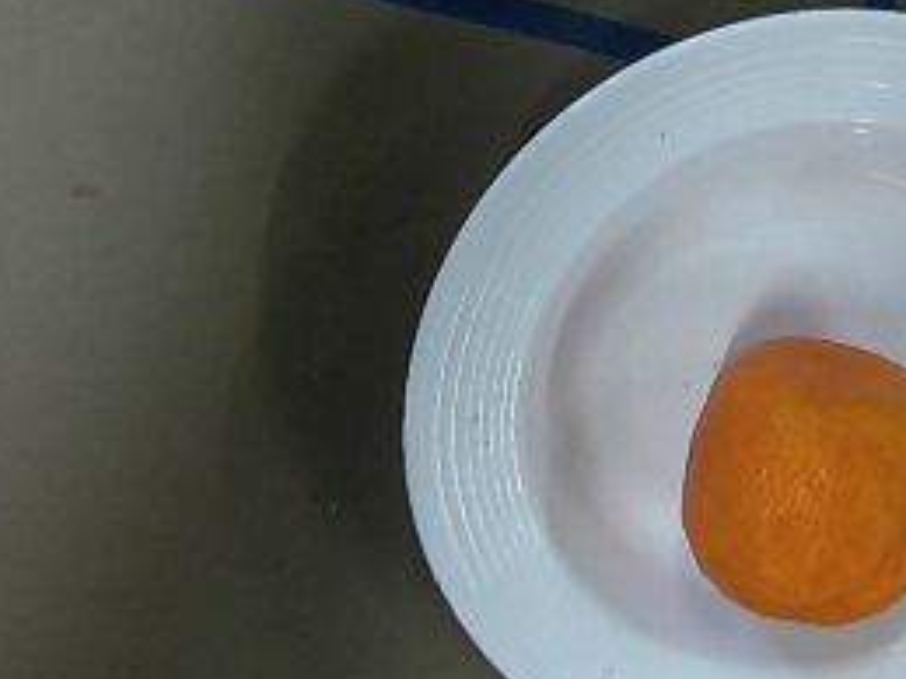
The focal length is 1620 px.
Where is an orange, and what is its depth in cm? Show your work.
Location: (816, 495)
Edge pixels: (786, 616), (853, 347)
Apparent span = √((853 − 786)² + (616 − 347)²) = 277 px
True span ≈ 7.2 cm
Distance = focal length × true span / apparent span = 1620 × 7.2 / 277 = 42.1 cm
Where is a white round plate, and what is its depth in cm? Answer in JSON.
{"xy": [893, 187], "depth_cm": 44.0}
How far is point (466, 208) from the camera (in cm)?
44.2
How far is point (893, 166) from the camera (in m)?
0.43
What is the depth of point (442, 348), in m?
0.41
